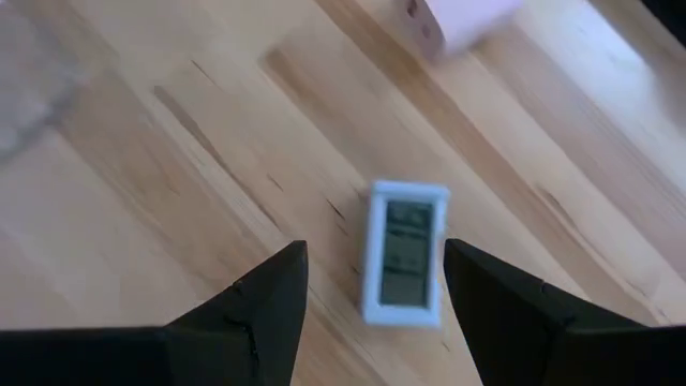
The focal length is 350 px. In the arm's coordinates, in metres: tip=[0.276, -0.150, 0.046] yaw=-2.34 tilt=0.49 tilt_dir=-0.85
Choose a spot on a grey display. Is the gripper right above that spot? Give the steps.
Grey display: at (405, 267)
Going straight down, the gripper lands at: (371, 248)
Offset right in the image ≈ 0.015 m
Offset up in the image ≈ -0.009 m
Image right, in the arm's axes = (cos(yaw), sin(yaw)) = (cos(-2.34), sin(-2.34)) = (-0.696, -0.718)
Image up, in the arm's axes = (-sin(yaw), cos(yaw)) = (0.718, -0.696)
Move = offset right × image right + offset up × image up = 0.015 × (-0.696, -0.718) + (-0.009) × (0.718, -0.696) = (-0.017, -0.005) m
Goal = tip + move = (0.276, -0.150) + (-0.017, -0.005) = (0.259, -0.155) m
Distance to move = √((-0.017)² + (-0.005)²) = 0.018 m
Lined up (within 0.02 m)? 0.018 < 0.02, so yes
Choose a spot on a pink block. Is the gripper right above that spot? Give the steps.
Pink block: at (461, 21)
Going straight down, the gripper lands at: (371, 248)
Offset right in the image ≈ 0.039 m
Offset up in the image ≈ 0.098 m
Image right, in the arm's axes = (cos(yaw), sin(yaw)) = (cos(-2.34), sin(-2.34)) = (-0.696, -0.718)
Image up, in the arm's axes = (-sin(yaw), cos(yaw)) = (0.718, -0.696)
Move = offset right × image right + offset up × image up = 0.039 × (-0.696, -0.718) + 0.098 × (0.718, -0.696) = (0.043, -0.096) m
Goal = tip + move = (0.276, -0.150) + (0.043, -0.096) = (0.319, -0.246) m
Distance to move = √(0.043² + (-0.096)²) = 0.105 m
Lined up (within 0.02 m)? 0.105 ≥ 0.02, so no
